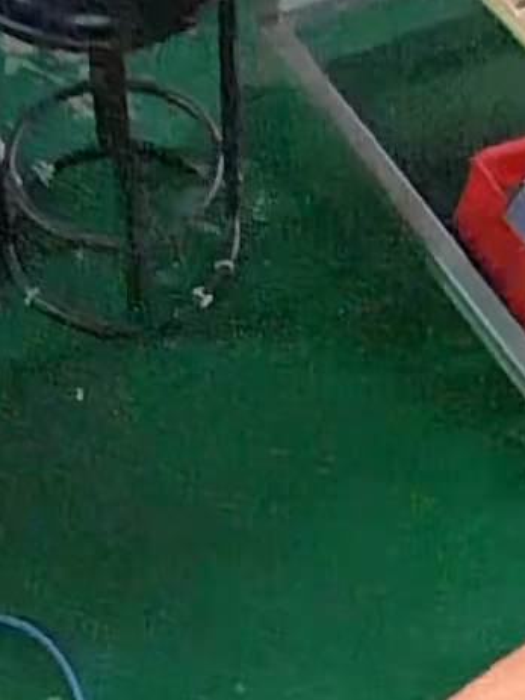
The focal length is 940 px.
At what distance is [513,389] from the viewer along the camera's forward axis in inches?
51.76

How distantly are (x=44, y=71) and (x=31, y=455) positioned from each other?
2.128 feet

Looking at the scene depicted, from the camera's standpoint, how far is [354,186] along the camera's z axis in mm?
1363

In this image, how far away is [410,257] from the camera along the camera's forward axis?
1332 millimetres

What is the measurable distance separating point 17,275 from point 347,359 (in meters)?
0.528

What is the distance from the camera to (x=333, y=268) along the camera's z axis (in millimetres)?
1386

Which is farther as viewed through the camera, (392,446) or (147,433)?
(147,433)

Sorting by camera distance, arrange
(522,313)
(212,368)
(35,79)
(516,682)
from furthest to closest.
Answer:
(35,79), (212,368), (522,313), (516,682)

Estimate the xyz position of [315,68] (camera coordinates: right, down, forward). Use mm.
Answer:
(84, -452, 1545)

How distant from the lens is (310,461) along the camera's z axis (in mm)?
1441

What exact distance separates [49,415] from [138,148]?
0.461 m

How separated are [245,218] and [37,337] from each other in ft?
1.272

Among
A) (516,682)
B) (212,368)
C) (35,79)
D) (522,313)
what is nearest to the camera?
(516,682)

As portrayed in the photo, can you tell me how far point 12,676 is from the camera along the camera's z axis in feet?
3.792

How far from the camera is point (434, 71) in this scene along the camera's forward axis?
1.612 metres

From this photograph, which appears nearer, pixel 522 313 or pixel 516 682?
pixel 516 682

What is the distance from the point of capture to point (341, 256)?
1377 millimetres

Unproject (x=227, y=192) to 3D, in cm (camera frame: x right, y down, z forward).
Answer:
(-5.7, -25.5, 154.1)

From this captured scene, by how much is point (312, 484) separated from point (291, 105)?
599mm

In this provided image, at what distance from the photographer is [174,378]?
1548 mm

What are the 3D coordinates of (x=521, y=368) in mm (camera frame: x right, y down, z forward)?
(353, 26, 1307)

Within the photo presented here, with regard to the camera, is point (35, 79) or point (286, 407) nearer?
point (286, 407)

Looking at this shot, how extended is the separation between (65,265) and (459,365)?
0.671 metres
